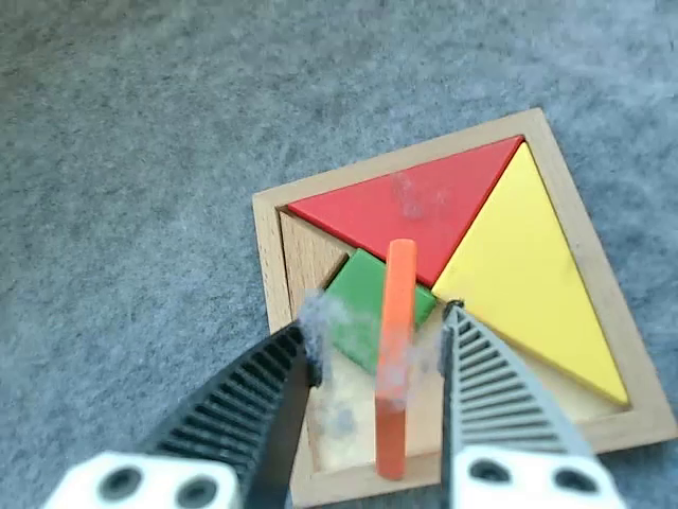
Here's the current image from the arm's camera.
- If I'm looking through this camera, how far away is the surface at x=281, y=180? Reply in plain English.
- The surface at x=281, y=180 sits 0.212 m from the camera.
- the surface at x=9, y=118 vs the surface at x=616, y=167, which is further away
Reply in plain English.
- Comparing the surface at x=9, y=118 with the surface at x=616, y=167, the object at greater depth is the surface at x=9, y=118.
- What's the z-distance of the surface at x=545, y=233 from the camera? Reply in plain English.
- Relative to the camera, the surface at x=545, y=233 sits at a depth of 0.168 m.
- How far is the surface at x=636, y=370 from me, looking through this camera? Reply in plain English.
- From the lens, the surface at x=636, y=370 is about 0.148 m away.
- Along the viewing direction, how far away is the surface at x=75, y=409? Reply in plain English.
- Measured from the camera, the surface at x=75, y=409 is 0.194 m away.
